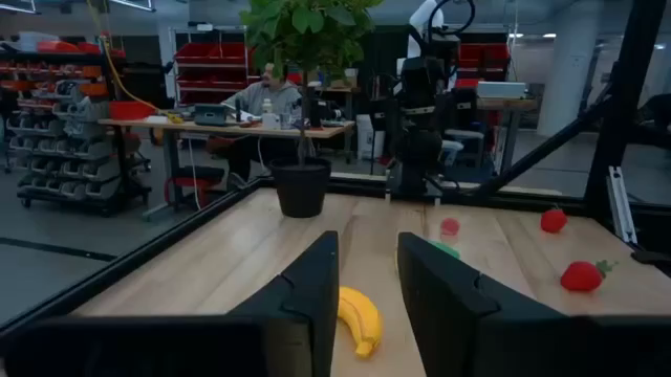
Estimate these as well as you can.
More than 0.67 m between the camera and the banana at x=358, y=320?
No
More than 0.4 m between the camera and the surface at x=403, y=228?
Yes
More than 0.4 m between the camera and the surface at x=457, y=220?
Yes
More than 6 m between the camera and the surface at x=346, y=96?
No
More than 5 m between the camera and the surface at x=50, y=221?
No
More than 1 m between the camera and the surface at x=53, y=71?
Yes
